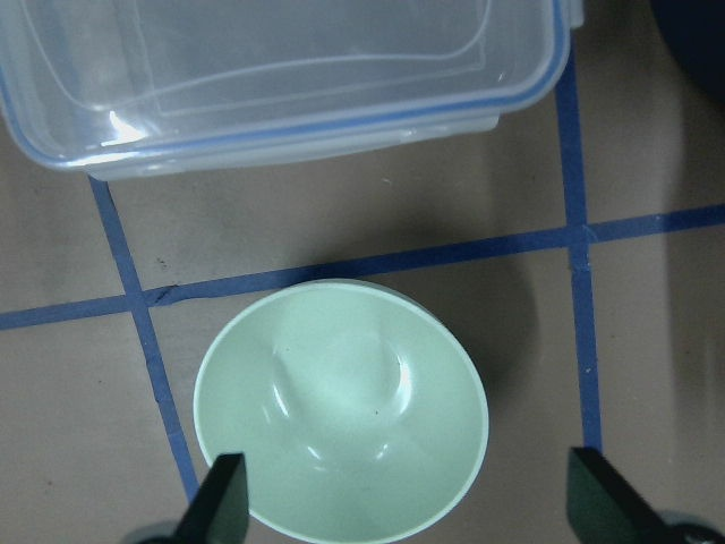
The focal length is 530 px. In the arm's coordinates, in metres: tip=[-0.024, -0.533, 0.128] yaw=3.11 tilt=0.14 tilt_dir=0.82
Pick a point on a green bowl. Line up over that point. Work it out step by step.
Green bowl: pixel (348, 397)
Going straight down, the gripper lands at: (407, 338)
Error right in the picture ≈ -0.034 m
Error up in the picture ≈ -0.040 m
Picture right, in the arm's axes = (cos(yaw), sin(yaw)) = (cos(3.11), sin(3.11)) = (-1.000, 0.032)
Picture up, in the arm's axes = (-sin(yaw), cos(yaw)) = (-0.032, -1.000)
Move = error right * picture right + error up * picture up = -0.034 * (-1.000, 0.032) + (-0.040) * (-0.032, -1.000) = (0.035, 0.039) m
New position = tip + move = (-0.024, -0.533) + (0.035, 0.039) = (0.011, -0.494) m
Distance to move = sqrt(0.035^2 + 0.039^2) = 0.052 m
Lined up already (within 0.02 m)? 0.052 >= 0.02, so no
